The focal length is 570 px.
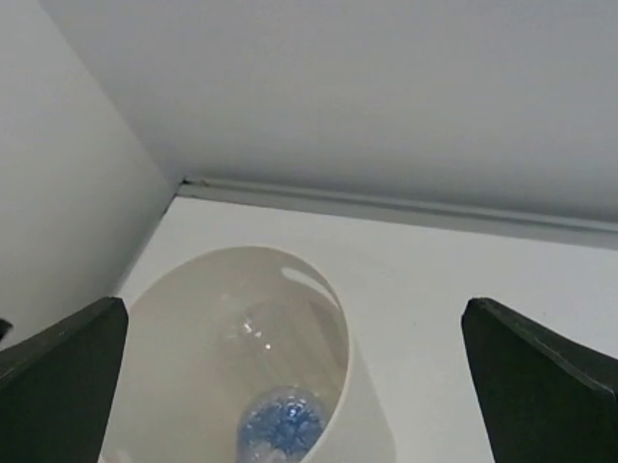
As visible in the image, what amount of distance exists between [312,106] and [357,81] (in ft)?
0.253

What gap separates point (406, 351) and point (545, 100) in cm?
29.1

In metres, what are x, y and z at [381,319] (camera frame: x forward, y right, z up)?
(0.634, 0.081, -0.098)

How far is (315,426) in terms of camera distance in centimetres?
37.4

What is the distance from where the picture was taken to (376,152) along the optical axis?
0.715 meters

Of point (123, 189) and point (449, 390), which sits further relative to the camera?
point (123, 189)

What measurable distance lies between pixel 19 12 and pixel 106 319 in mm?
726

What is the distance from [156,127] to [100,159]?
3.88 inches

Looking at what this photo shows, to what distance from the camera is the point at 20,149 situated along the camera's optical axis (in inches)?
29.26

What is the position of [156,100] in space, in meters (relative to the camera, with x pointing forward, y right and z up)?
(0.809, -0.218, 0.188)

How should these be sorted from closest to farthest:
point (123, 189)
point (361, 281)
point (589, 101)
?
point (589, 101), point (361, 281), point (123, 189)

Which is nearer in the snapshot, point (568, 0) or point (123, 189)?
point (568, 0)

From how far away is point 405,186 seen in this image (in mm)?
746

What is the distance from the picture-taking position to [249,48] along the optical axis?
658 millimetres

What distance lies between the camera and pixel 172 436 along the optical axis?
1.442 feet

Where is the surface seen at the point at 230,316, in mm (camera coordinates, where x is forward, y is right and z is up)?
(476, -66, -71)

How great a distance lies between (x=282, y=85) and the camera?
0.687 meters

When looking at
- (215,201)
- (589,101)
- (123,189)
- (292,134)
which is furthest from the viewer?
(123,189)

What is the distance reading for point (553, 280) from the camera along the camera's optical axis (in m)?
0.604

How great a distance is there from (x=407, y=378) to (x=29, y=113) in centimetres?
58.8

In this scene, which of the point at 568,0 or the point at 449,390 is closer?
the point at 568,0

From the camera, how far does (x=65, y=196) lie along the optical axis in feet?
2.670

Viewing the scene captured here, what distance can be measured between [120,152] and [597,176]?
0.674 meters
